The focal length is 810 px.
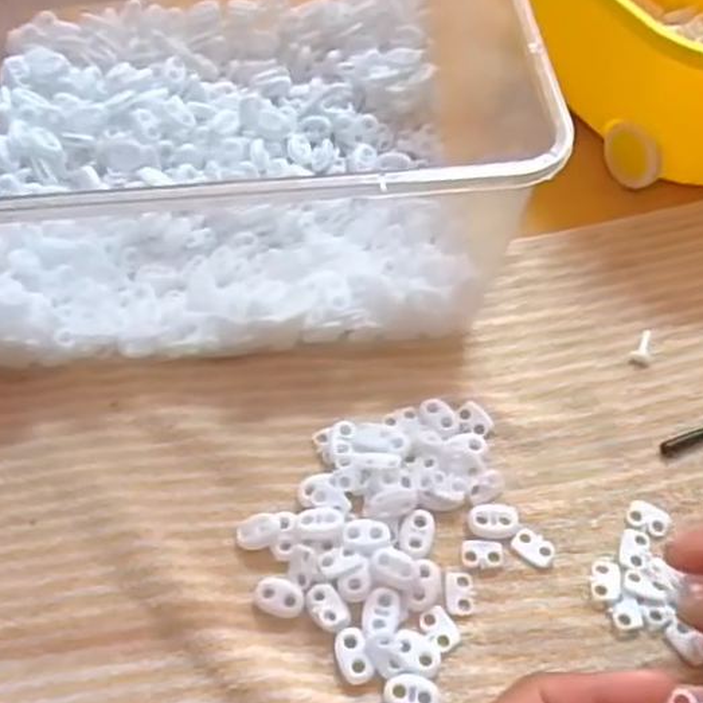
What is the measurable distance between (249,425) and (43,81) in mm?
251

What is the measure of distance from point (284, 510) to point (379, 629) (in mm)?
73

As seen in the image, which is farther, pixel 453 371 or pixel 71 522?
pixel 453 371

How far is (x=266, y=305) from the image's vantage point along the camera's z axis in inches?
15.71

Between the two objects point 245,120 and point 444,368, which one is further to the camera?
point 245,120

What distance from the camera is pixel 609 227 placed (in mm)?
477

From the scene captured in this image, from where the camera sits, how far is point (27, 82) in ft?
1.575

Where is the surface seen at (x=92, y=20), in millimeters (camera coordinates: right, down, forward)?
(-168, -214, 522)

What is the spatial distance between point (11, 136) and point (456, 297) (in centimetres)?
26.9

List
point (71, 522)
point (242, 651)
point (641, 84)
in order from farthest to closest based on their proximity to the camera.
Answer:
point (641, 84), point (71, 522), point (242, 651)

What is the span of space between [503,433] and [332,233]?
145mm

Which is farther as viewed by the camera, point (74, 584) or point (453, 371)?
point (453, 371)

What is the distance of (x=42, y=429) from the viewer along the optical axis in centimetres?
41.0

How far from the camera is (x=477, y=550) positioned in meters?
0.361

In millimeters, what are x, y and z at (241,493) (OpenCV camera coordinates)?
(-53, 68, 385)

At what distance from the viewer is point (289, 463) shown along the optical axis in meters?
0.394

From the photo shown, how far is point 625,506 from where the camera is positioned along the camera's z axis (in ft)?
1.215

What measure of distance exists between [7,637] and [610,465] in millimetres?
283

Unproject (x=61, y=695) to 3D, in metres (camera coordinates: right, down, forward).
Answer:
(-0.121, 0.143, 0.336)

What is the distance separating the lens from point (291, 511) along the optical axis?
0.372 m

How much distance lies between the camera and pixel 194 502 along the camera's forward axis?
0.381 metres

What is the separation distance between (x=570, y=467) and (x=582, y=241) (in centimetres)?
14.8

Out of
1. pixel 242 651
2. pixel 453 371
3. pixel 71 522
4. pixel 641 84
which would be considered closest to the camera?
pixel 242 651
